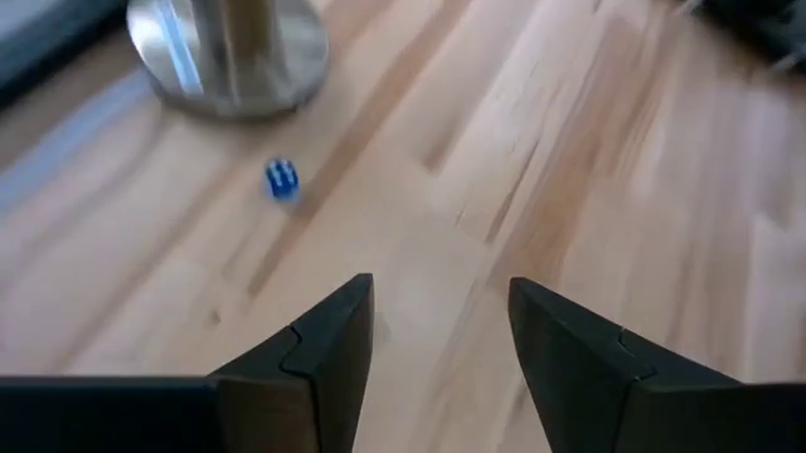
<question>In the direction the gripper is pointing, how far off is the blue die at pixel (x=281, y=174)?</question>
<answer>0.103 metres in the pointing direction.</answer>
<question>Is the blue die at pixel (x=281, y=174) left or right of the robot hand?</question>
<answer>I'd say left.</answer>
